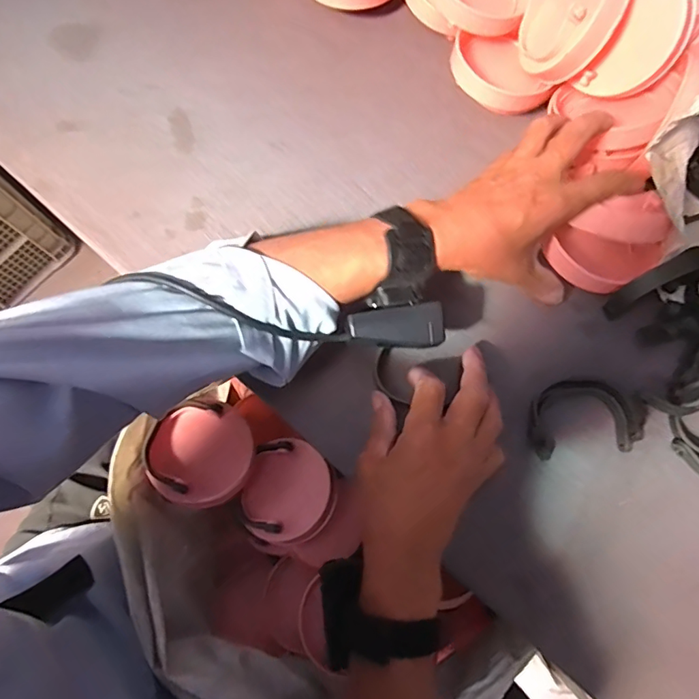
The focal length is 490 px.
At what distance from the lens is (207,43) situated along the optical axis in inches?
20.74

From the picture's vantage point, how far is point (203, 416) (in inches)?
17.89

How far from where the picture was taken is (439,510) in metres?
0.337

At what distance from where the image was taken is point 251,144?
469 millimetres

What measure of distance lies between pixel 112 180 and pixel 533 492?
1.523 feet

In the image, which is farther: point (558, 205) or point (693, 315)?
point (693, 315)

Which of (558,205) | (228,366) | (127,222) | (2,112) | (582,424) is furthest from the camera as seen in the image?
(2,112)

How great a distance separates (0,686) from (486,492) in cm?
31.9

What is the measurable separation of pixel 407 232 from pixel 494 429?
0.156 meters

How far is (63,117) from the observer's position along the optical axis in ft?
1.578

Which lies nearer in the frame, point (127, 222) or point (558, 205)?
point (558, 205)

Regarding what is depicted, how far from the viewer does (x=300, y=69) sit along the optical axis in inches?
19.71

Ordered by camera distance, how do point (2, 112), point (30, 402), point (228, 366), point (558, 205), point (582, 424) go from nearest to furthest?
point (30, 402)
point (228, 366)
point (558, 205)
point (582, 424)
point (2, 112)

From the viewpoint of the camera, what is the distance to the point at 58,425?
0.242 m

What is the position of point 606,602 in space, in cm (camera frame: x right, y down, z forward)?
(19.4, 19.1, 36.8)

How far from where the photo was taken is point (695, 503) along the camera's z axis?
0.383 m

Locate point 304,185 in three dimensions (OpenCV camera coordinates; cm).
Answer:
(-4.2, -15.3, 45.5)

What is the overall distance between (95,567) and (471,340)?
397mm

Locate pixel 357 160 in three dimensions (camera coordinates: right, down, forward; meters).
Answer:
(0.007, -0.180, 0.464)

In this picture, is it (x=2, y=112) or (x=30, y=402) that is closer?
(x=30, y=402)

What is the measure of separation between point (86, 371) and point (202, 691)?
0.285m

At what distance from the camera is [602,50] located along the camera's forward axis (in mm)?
387

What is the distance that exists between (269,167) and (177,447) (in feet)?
0.897
